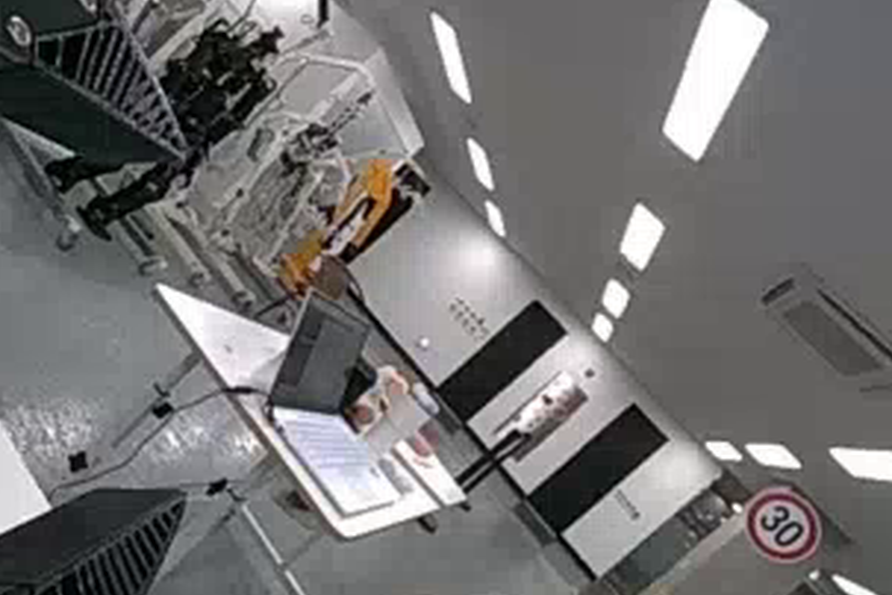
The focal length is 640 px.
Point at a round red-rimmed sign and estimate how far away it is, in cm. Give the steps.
Position in the image: (781, 519)
Endpoints: (783, 487), (783, 561)
Apparent span = 561 - 487 = 74 px
Real span ≈ 47.4 cm
Depth = focal length × real span / apparent span = 640 × 47.4 / 74 = 409.9 cm
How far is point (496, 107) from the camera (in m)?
5.82
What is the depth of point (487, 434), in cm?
927.3
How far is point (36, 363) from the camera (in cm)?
207.4
